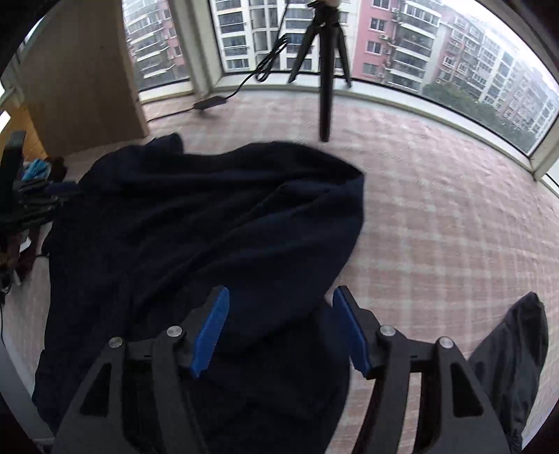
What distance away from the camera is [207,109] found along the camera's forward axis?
34.4 cm

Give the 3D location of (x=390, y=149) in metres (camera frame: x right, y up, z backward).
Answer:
(0.169, 0.124, -0.281)

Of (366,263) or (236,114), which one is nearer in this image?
(366,263)

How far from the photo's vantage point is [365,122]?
0.308 meters

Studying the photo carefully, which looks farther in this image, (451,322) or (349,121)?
(349,121)

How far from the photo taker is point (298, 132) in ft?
0.983

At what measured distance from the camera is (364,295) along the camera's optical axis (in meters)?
0.200

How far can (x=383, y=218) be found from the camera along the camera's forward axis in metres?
0.234

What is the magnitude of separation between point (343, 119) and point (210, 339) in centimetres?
35.3

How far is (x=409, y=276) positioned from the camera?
8.02 inches

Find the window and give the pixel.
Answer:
[436, 52]

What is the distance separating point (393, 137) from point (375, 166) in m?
0.085

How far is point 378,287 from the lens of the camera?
0.202 meters

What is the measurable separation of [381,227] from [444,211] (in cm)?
11.4

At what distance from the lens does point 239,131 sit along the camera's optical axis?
12.16 inches

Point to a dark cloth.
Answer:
(514, 349)

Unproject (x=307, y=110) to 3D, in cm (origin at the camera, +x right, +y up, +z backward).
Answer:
(4.7, 20.5, -32.3)

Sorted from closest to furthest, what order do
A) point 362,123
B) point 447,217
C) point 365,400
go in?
point 365,400 → point 447,217 → point 362,123

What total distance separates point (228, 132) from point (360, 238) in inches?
9.85
